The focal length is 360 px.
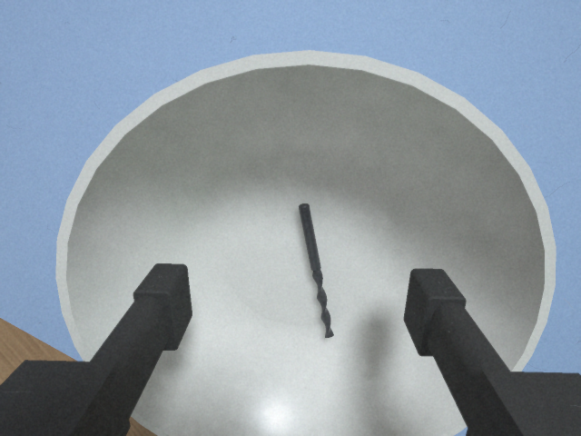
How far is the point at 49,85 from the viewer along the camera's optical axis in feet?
0.398

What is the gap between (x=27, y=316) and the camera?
15.8cm

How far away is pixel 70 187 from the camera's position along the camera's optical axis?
0.442 feet

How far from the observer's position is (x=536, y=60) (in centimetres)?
11.6

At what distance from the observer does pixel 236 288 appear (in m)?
0.145

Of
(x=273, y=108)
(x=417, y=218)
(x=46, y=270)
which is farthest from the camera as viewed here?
(x=46, y=270)

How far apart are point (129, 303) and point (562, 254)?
0.546 ft

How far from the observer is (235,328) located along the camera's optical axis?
5.94 inches

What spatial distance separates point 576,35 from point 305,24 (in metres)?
0.086

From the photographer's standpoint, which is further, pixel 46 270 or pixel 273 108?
pixel 46 270

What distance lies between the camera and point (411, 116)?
96 millimetres

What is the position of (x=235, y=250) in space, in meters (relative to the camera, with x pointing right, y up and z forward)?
(-0.021, -0.013, 0.139)

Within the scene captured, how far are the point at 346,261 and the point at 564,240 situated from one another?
0.085 m

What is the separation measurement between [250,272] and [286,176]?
4.2 centimetres

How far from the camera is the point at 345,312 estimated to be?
14.9 cm

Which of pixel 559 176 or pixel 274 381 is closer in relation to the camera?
pixel 559 176

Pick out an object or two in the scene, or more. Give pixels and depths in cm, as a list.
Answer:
- bowl (247,255): 14.0 cm

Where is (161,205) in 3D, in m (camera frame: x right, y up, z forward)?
(-0.043, 0.004, 0.120)
